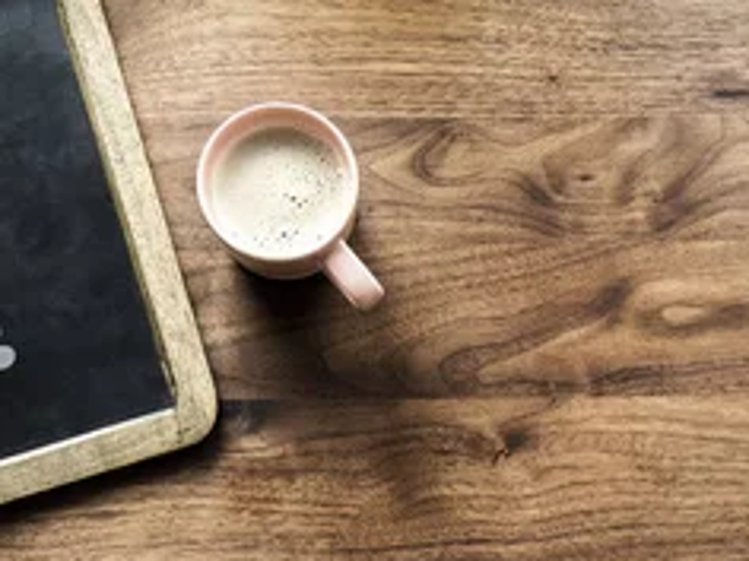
[request] how wide the pink coffee cup is?
A. 6 cm B. 24 cm C. 15 cm D. 9 cm
[reply] D. 9 cm
[request] The pink coffee cup length?
A. 4 cm B. 6 cm C. 9 cm D. 13 cm
[reply] D. 13 cm
